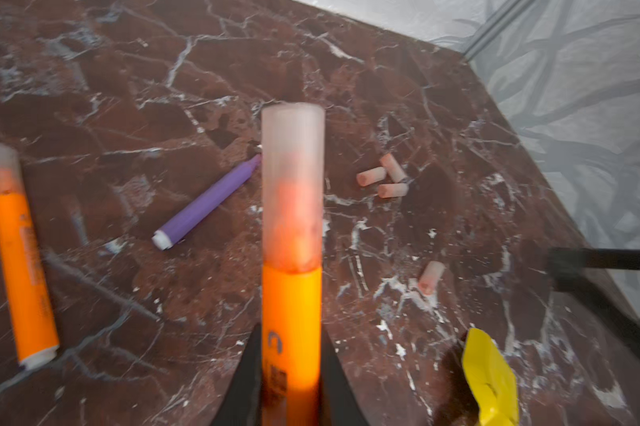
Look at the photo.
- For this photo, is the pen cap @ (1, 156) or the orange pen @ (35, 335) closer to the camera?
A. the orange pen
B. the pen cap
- A
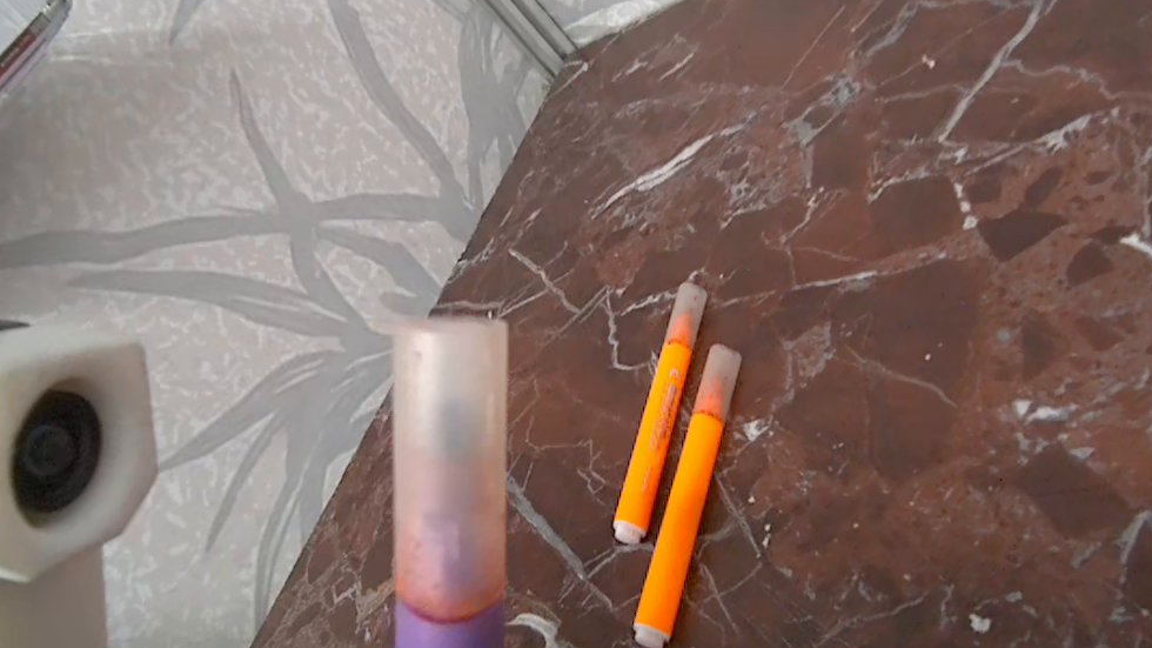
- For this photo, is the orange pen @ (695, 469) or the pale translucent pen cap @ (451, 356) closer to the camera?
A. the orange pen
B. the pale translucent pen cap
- B
